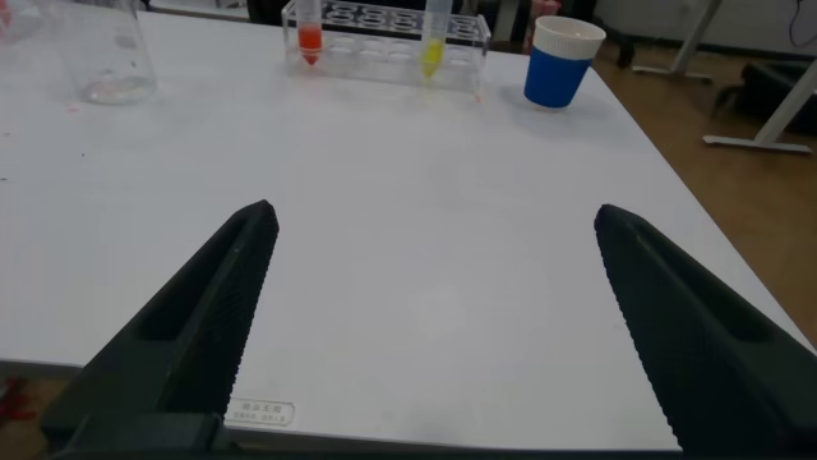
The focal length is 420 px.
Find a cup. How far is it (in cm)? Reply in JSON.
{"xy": [568, 38], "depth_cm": 44.2}
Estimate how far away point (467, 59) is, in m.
0.598
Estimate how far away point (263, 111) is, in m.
0.438
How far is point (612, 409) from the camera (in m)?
0.233
